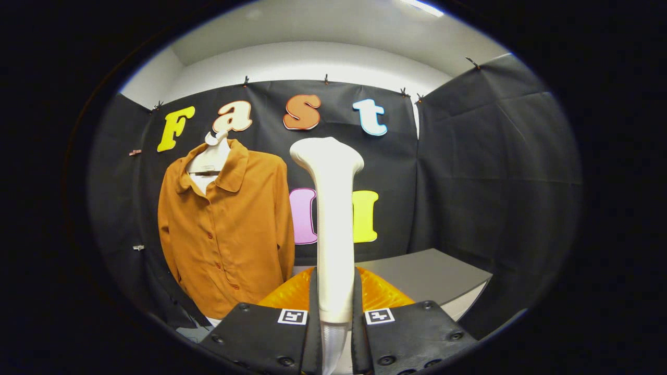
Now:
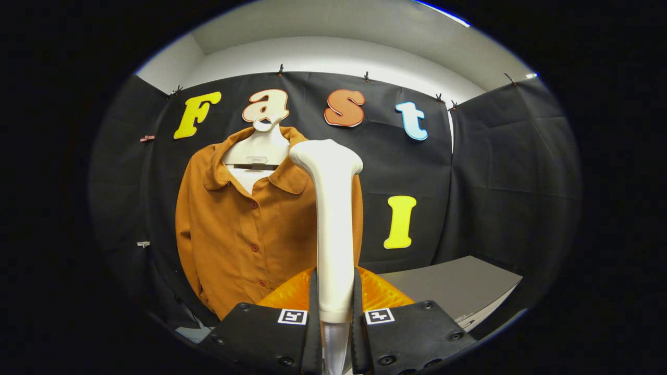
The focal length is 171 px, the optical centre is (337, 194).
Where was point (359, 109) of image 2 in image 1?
[315, 112]
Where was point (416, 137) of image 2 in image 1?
[374, 133]
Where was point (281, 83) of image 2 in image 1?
[246, 94]
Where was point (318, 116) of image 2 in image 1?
[278, 123]
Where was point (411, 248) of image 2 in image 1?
[378, 242]
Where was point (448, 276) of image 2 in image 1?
[401, 269]
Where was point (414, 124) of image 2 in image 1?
[372, 121]
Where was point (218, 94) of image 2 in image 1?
[192, 108]
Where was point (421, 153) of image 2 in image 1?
[382, 148]
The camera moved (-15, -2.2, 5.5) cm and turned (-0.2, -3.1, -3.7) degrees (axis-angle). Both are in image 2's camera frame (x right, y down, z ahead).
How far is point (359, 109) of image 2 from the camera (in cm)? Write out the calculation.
Same point in image 1: (315, 112)
Lens distortion: too large to triangulate
Depth ≈ 76.3 cm
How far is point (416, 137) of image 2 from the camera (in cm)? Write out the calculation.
Same point in image 1: (374, 133)
Lens distortion: too large to triangulate
Depth ≈ 81.4 cm
